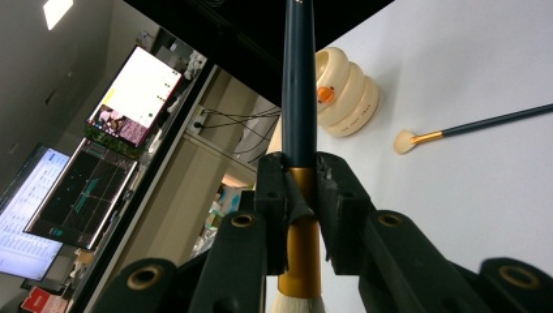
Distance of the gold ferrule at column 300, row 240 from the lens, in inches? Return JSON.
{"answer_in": 3.2}
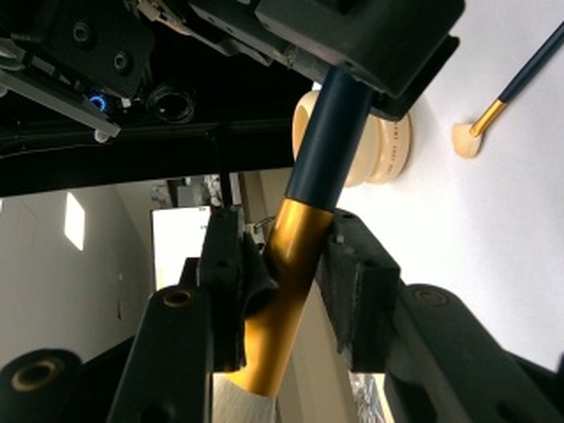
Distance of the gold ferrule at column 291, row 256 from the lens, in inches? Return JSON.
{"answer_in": 3.7}
